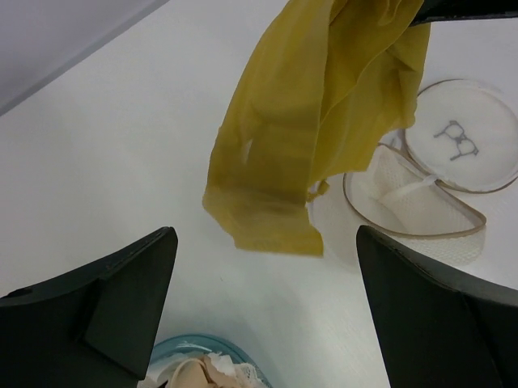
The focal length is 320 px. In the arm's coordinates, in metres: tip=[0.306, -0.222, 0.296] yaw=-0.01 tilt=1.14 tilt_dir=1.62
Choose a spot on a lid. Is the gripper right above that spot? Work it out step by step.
Lid: at (461, 139)
Where the gripper would land: (294, 264)
Error right in the picture ≈ 0.228 m
Error up in the picture ≈ 0.162 m
Picture right, in the arm's axes = (cos(yaw), sin(yaw)) = (cos(-0.01), sin(-0.01)) = (1.000, -0.010)
Picture up, in the arm's axes = (-sin(yaw), cos(yaw)) = (0.010, 1.000)
Move = error right * picture right + error up * picture up = 0.228 * (1.000, -0.010) + 0.162 * (0.010, 1.000) = (0.230, 0.160) m
Target = tip + move = (0.306, -0.222) + (0.230, 0.160) = (0.536, -0.062) m
Length of the move = sqrt(0.230^2 + 0.160^2) = 0.280 m
Lined up (within 0.02 m)? 0.280 >= 0.02, so no
